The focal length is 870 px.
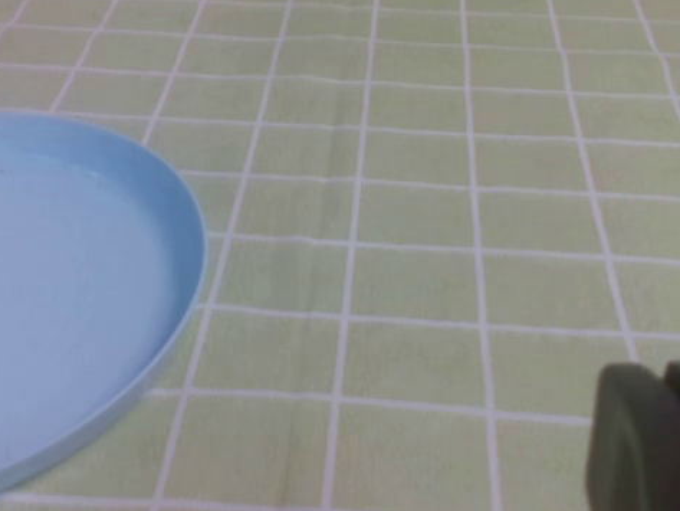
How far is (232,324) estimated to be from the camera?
315 millimetres

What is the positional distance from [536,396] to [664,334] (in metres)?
0.059

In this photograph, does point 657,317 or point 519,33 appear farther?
point 519,33

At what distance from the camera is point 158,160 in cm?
35.4

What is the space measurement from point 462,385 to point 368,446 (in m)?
0.041

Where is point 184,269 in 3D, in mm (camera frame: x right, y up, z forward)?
(-58, -5, 326)

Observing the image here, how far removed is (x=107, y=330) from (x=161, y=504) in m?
0.075

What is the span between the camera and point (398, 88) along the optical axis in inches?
17.26

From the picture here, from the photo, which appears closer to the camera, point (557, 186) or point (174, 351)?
point (174, 351)

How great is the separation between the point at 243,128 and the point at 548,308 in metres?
0.169

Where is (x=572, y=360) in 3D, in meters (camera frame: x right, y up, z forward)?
(0.081, -0.037, 0.305)

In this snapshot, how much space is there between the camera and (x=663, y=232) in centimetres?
35.8

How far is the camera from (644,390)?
0.105 metres

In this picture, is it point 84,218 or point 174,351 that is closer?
point 174,351

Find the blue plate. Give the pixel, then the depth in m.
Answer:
(6, 310), 0.317 m

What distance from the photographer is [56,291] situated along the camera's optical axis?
1.062ft

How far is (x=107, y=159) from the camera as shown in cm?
36.9

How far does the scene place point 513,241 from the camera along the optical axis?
353mm
